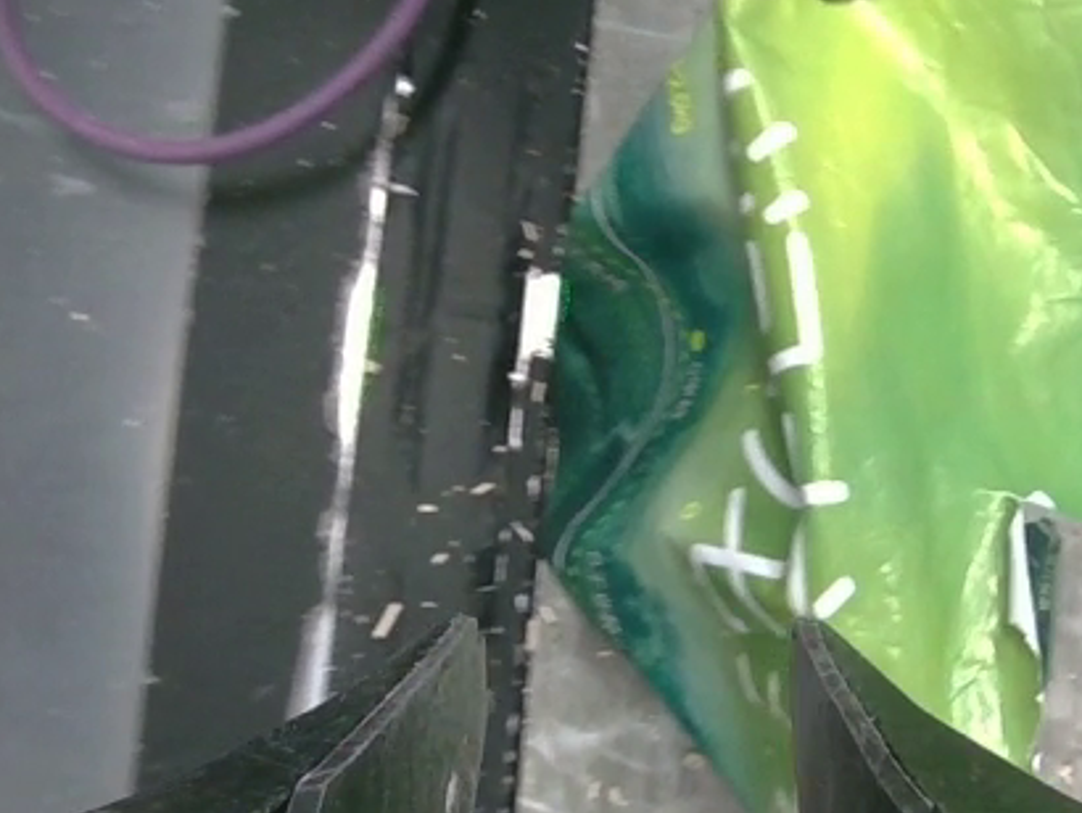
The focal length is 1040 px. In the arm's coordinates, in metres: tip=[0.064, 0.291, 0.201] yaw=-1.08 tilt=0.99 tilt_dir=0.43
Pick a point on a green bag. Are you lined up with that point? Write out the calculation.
Green bag: pixel (980, 246)
Spot straight below the gripper: (599, 637)
Error right in the picture ~ 0.064 m
Error up in the picture ~ 0.071 m
Picture right, in the arm's axes = (cos(yaw), sin(yaw)) = (cos(-1.08), sin(-1.08)) = (0.471, -0.882)
Picture up, in the arm's axes = (-sin(yaw), cos(yaw)) = (0.882, 0.471)
Move = error right * picture right + error up * picture up = 0.064 * (0.471, -0.882) + 0.071 * (0.882, 0.471) = (0.093, -0.023) m
Target = tip + move = (0.064, 0.291) + (0.093, -0.023) = (0.157, 0.268) m
Length of the move = sqrt(0.093**2 + (-0.023)**2) = 0.096 m
Lined up (within 0.02 m)? 0.096 >= 0.02, so no
